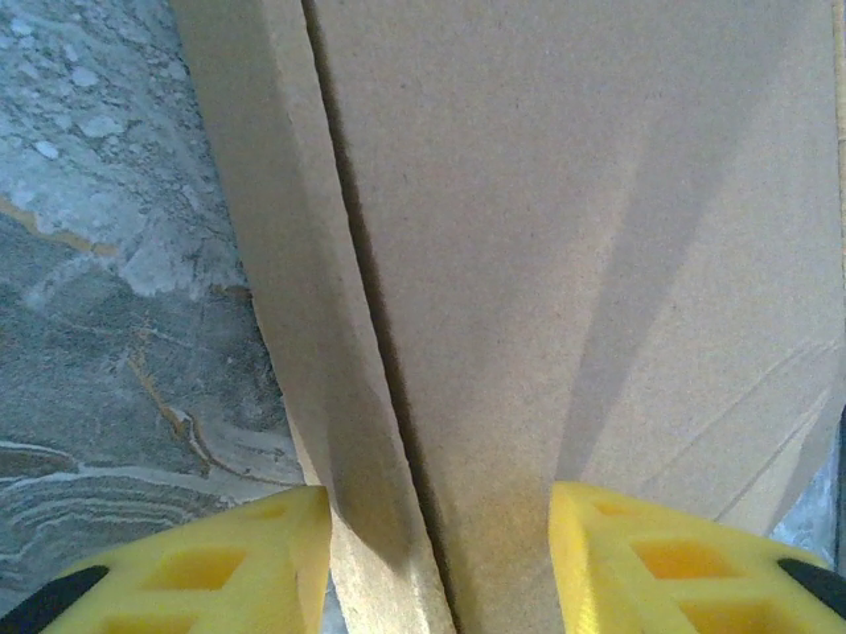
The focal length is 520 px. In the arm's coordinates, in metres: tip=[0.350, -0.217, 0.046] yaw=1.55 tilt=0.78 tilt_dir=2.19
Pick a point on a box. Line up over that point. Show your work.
Box: at (538, 227)
Going straight down, the gripper lands at: (436, 512)
Gap right in the image ~ 0.010 m
Gap up in the image ~ 0.050 m
Image right, in the arm's axes = (cos(yaw), sin(yaw)) = (cos(1.55), sin(1.55)) = (0.021, 1.000)
Image up, in the arm's axes = (-sin(yaw), cos(yaw)) = (-1.000, 0.021)
Move = gap right * image right + gap up * image up = 0.010 * (0.021, 1.000) + 0.050 * (-1.000, 0.021) = (-0.050, 0.011) m
New position = tip + move = (0.350, -0.217) + (-0.050, 0.011) = (0.300, -0.206) m
Distance to move = sqrt((-0.050)**2 + 0.011**2) = 0.051 m
Lined up already (within 0.02 m)? 0.051 >= 0.02, so no
